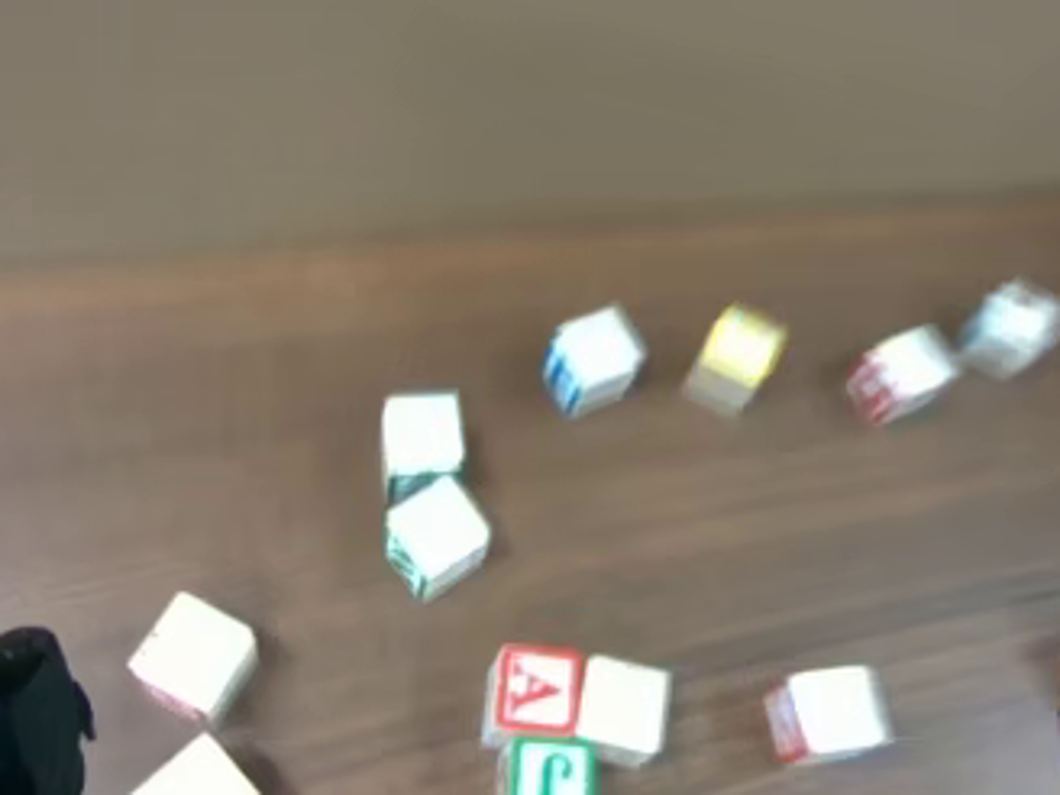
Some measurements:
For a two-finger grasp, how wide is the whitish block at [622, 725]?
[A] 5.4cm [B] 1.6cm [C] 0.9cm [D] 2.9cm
[D] 2.9cm
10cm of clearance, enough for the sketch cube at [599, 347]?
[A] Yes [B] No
[A] Yes
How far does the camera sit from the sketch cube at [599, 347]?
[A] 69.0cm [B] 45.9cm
[B] 45.9cm
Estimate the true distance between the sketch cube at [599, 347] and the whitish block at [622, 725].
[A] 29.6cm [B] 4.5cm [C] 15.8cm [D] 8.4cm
[C] 15.8cm
